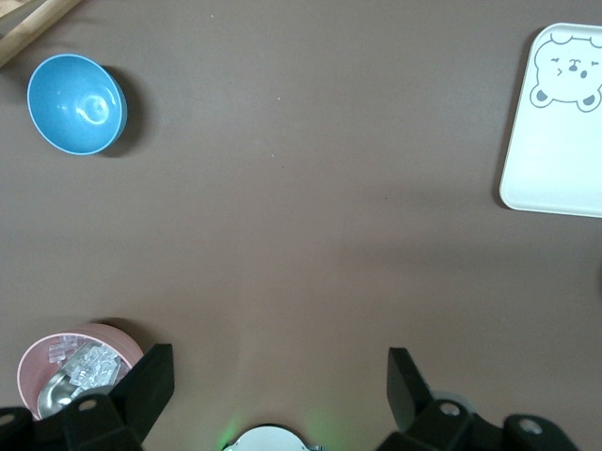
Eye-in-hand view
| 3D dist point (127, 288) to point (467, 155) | 604 mm. |
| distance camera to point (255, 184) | 582 mm. |
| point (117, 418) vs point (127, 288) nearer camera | Point (117, 418). |
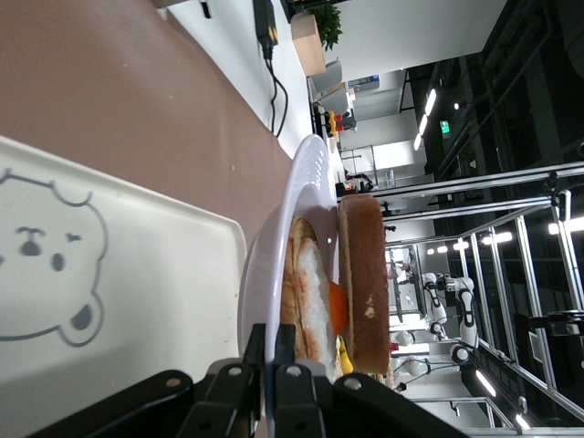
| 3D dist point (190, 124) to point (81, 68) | 158 mm. |
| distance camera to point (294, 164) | 179 mm. |
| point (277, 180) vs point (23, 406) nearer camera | Point (23, 406). |
